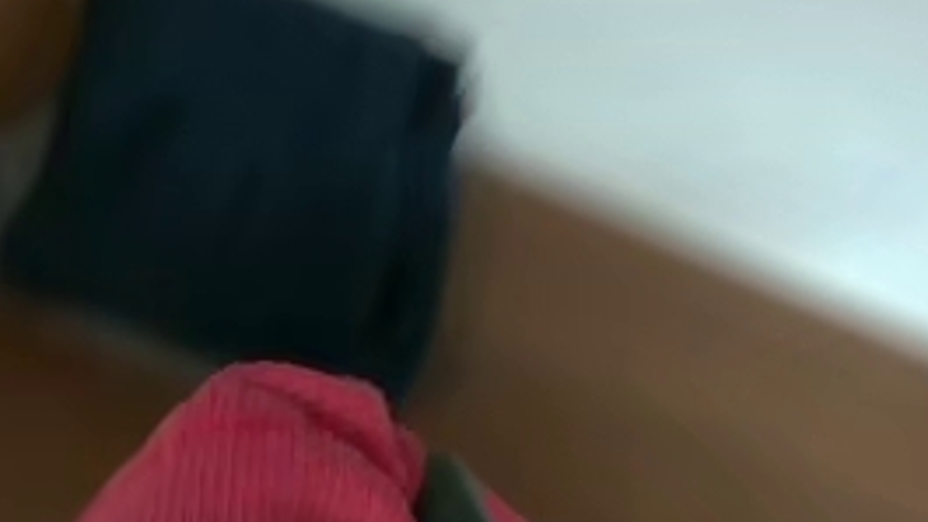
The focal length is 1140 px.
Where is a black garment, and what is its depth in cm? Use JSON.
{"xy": [232, 215], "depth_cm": 67.3}
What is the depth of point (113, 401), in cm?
64.4
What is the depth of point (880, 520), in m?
0.738
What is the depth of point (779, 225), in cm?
82.8
